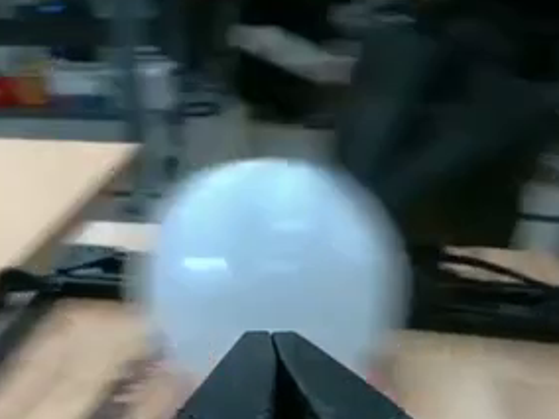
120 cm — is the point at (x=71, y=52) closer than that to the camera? No.
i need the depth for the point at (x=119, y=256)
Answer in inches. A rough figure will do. Around 27 in.
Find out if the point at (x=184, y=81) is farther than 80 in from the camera Yes.
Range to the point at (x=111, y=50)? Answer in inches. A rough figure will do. Around 106 in.
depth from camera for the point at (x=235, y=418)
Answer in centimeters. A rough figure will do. Around 7 cm.
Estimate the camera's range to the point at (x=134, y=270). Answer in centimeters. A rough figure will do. Around 67 cm.
